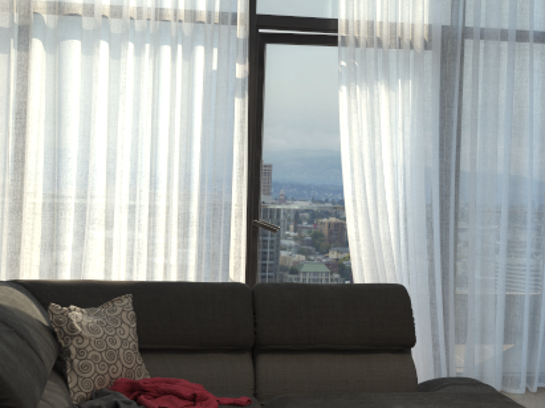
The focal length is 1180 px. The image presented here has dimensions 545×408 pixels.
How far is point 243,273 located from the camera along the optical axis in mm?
6277

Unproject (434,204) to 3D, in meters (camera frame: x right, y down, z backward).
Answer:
(0.88, 0.00, -6.34)

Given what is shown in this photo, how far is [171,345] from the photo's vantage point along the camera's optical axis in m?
4.59

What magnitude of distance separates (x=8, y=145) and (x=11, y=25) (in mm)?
603

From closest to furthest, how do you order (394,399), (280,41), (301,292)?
(394,399) < (301,292) < (280,41)

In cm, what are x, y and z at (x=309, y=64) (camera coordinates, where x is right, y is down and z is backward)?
(21, -80, -672)

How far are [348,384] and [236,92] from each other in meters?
2.14

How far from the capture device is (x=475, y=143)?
20.9ft

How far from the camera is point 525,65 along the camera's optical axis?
641 cm

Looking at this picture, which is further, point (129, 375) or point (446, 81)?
point (446, 81)

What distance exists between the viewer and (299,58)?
672 centimetres

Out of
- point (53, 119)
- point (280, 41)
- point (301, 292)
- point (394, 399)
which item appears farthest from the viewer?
point (280, 41)

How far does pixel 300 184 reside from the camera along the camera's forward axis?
22.1ft

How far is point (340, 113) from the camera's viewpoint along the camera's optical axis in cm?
630

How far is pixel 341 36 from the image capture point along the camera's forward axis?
20.9 feet

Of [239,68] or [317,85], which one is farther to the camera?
[317,85]

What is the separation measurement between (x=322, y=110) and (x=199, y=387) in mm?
2845

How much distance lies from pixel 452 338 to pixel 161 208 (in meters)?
1.73

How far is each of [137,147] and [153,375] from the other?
76.6 inches

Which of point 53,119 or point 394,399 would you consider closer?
point 394,399

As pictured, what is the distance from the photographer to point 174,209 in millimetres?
6377

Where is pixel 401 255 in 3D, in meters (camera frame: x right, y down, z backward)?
(0.69, 0.27, -6.28)

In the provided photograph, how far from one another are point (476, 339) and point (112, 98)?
2383mm
